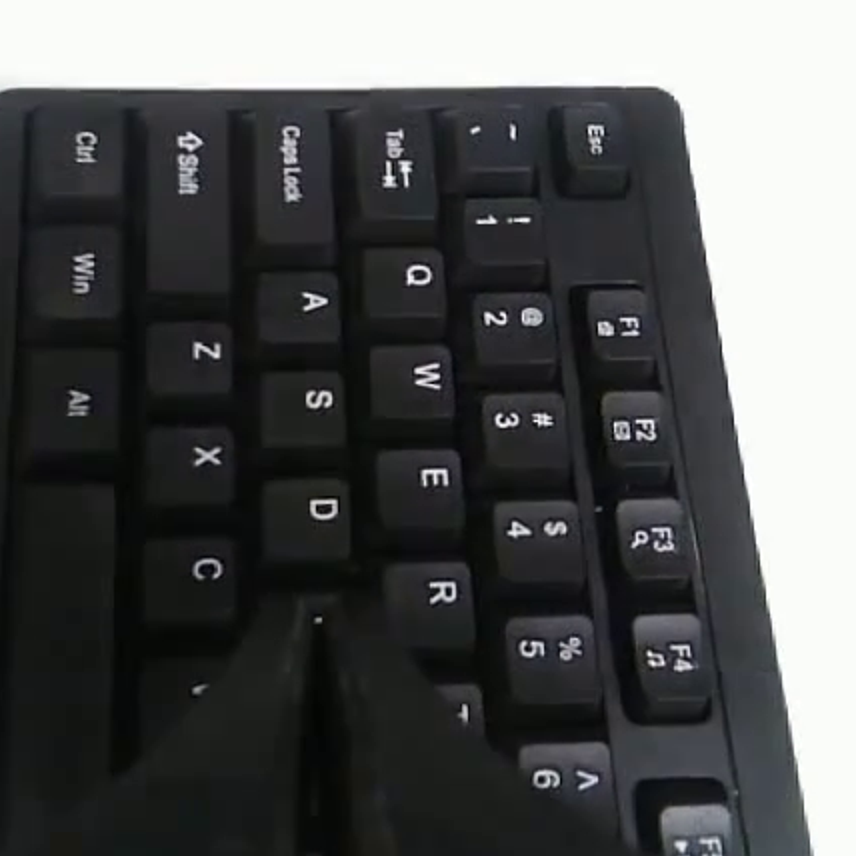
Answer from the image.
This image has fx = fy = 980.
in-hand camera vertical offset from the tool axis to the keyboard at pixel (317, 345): up 2.9cm
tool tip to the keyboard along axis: 6.5cm
